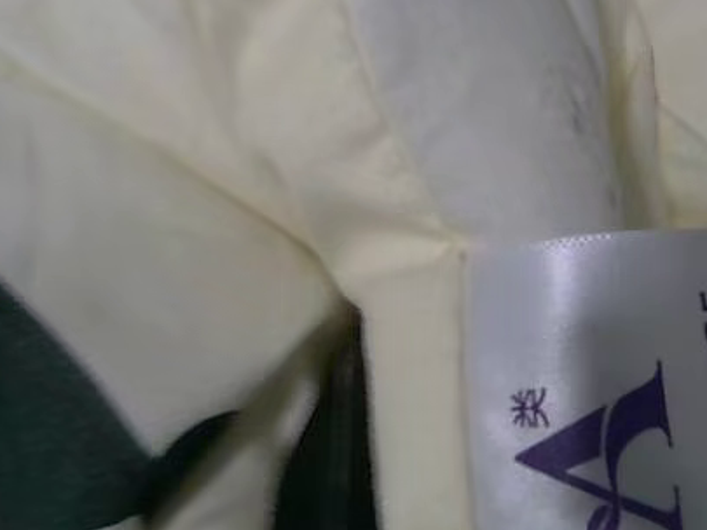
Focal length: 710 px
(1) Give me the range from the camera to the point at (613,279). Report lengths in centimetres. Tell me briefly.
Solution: The z-distance from the camera to the point at (613,279) is 7.1 centimetres.
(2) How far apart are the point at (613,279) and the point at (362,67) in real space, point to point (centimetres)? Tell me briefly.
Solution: Measured point to point, the point at (613,279) and the point at (362,67) are 3.7 centimetres apart.
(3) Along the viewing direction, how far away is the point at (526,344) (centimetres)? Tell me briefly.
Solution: The point at (526,344) has a depth from the camera of 7.2 centimetres.
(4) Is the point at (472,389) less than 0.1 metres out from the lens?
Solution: Yep.
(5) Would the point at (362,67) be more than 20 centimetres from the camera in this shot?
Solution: Nope.
